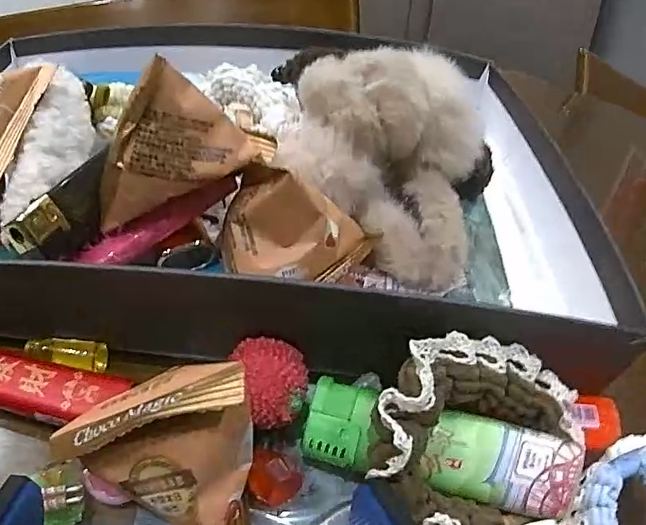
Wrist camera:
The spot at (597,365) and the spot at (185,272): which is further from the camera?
The spot at (597,365)
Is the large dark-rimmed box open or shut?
The box is open, with its contents showing.
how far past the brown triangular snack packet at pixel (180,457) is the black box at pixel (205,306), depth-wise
Approximately 3.2 cm
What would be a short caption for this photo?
Snack packets and assorted items around a box
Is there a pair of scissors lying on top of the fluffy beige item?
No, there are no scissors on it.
